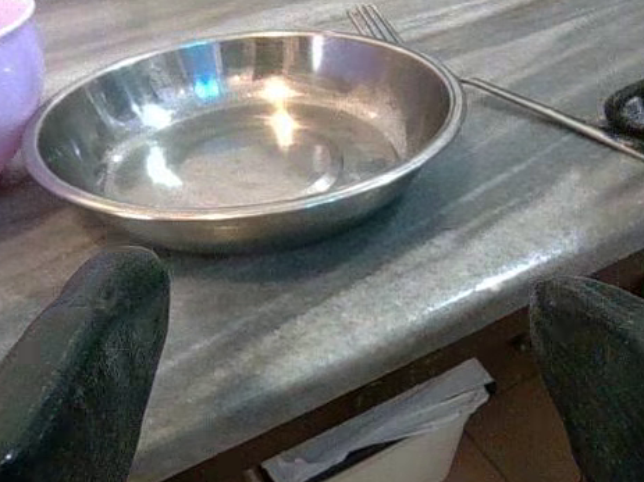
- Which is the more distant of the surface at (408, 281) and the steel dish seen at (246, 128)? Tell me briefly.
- Looks like the steel dish seen at (246, 128).
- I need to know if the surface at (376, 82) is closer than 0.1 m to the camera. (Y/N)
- N
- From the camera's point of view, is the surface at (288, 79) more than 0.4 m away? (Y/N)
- N
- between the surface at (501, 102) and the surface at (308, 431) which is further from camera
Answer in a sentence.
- The surface at (501, 102) is the more distant one.
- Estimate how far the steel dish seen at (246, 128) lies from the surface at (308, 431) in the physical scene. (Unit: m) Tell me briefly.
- Close to 0.13 m.
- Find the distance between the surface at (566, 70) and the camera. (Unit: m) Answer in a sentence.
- I'd say 0.29 m.
